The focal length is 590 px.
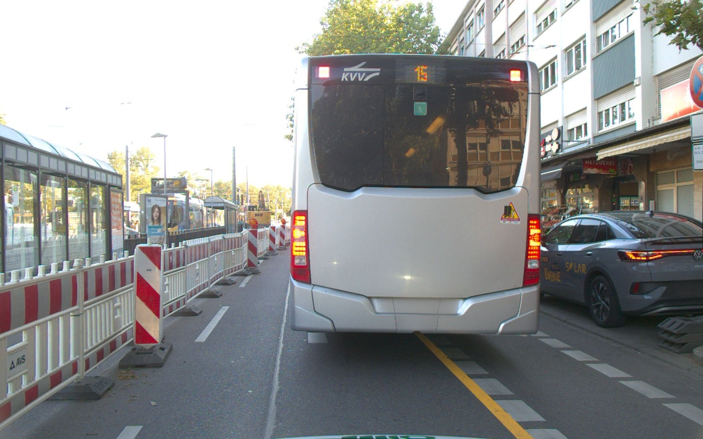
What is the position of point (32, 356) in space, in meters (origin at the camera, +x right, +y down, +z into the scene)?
(-2.30, 0.95, 4.19)

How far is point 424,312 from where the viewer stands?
18.7ft

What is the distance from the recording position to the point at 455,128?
18.8ft

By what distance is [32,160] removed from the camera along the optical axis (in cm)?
1023

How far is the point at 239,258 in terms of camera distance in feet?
51.3

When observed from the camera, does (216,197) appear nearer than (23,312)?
No

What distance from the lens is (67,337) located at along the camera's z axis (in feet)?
15.7

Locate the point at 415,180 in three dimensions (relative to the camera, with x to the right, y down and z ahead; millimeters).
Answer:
(565, -327, 5726)

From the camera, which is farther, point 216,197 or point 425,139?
point 216,197

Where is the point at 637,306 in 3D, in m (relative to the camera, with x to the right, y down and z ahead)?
(3.74, 1.15, 7.90)

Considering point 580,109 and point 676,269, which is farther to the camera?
point 580,109

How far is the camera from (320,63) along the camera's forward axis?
18.8ft

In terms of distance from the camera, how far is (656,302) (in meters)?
7.79

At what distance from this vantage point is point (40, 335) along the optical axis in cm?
433

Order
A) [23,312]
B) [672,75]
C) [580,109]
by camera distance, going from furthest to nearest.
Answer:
[580,109]
[672,75]
[23,312]

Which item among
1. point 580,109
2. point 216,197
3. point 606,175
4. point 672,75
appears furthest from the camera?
point 216,197

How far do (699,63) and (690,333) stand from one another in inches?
120

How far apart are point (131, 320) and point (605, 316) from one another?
6.31 metres

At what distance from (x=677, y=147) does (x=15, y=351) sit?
18.1 metres

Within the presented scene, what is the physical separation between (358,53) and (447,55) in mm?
894

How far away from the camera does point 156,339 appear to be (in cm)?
636

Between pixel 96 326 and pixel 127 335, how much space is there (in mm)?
866

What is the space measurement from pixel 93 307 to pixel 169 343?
63.0 inches
